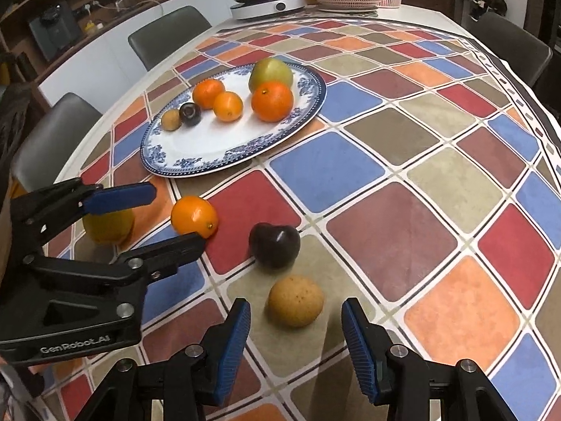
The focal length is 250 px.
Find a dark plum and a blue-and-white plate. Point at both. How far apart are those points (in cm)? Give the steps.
Dark plum: pixel (274, 245), depth ≈ 13.4 cm
Blue-and-white plate: pixel (196, 154), depth ≈ 20.9 cm
Offset in the image plane ≈ 11.6 cm
Depth offset = 20.9 - 13.4 = 7.5 cm
Distance = sqrt(offset in the image plane^2 + depth offset^2) = sqrt(11.6^2 + 7.5^2) = 13.8 cm
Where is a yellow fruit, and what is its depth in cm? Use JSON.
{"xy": [108, 225], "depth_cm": 15.5}
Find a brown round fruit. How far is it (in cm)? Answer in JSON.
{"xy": [296, 300], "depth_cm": 11.7}
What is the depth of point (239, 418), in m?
0.11
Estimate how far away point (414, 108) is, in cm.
20.8
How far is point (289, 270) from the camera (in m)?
0.15
